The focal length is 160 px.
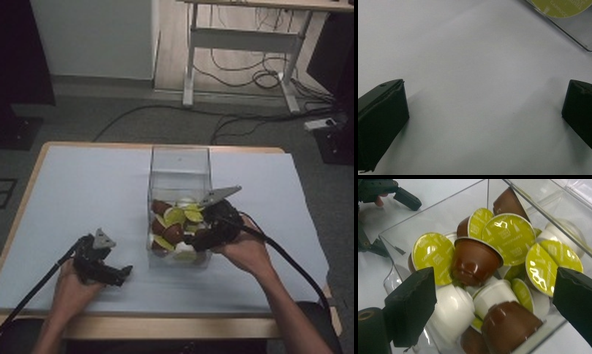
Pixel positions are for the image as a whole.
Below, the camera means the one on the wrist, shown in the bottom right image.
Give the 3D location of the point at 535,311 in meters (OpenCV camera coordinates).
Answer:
(0.060, 0.044, 0.152)

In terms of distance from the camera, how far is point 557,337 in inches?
7.31

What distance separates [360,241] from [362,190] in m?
0.08

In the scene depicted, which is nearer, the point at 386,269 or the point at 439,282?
the point at 439,282

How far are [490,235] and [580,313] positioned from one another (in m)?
0.11

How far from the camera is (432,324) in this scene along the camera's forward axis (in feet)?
0.39

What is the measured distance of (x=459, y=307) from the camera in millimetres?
127

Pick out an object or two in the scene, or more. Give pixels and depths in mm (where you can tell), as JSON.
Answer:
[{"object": "coffee capsules", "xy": [476, 261], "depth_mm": 138}, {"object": "white capsule", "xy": [451, 312], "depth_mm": 124}, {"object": "clear box", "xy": [435, 217]}, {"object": "brown capsule", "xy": [509, 324], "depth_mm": 108}]

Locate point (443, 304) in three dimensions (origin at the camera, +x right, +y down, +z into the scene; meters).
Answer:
(-0.025, 0.030, 0.126)

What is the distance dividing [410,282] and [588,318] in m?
0.08

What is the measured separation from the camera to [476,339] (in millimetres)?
145

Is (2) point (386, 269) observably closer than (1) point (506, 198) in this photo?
No

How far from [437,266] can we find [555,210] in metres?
0.23

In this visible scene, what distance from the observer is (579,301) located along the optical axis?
71 millimetres

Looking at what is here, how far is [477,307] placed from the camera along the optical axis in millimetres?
157

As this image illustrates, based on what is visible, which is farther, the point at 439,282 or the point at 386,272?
the point at 386,272

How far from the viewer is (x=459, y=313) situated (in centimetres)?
12.6

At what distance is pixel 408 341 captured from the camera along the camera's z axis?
0.07 meters
